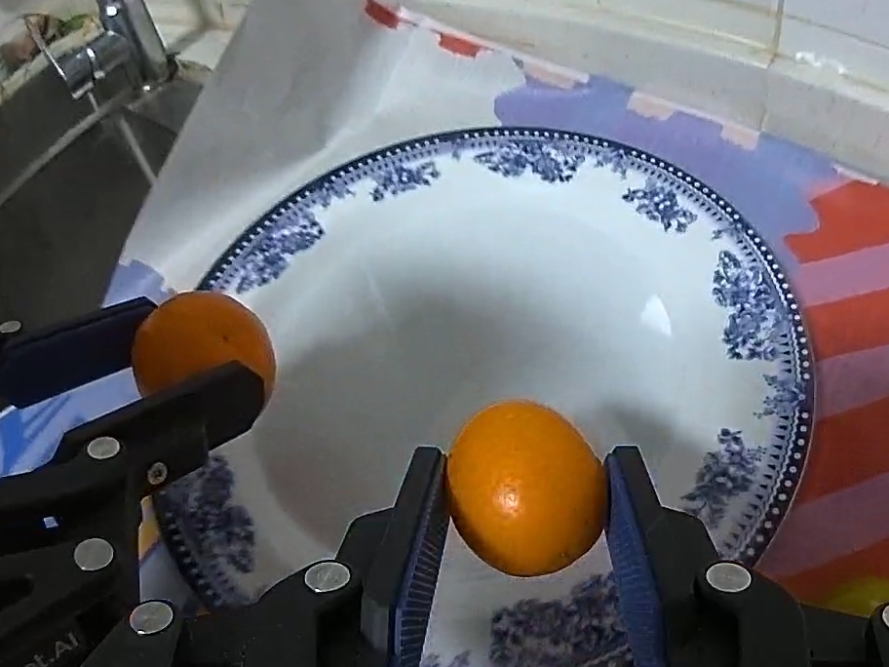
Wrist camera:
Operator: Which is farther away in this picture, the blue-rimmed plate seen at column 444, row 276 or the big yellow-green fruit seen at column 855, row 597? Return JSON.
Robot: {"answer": "blue-rimmed plate"}
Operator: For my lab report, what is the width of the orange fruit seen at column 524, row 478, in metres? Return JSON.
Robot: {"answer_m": 0.029}
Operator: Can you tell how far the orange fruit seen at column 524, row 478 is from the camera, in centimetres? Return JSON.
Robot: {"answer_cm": 10.3}
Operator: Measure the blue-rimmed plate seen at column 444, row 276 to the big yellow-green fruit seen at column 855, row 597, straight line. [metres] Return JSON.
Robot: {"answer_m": 0.169}
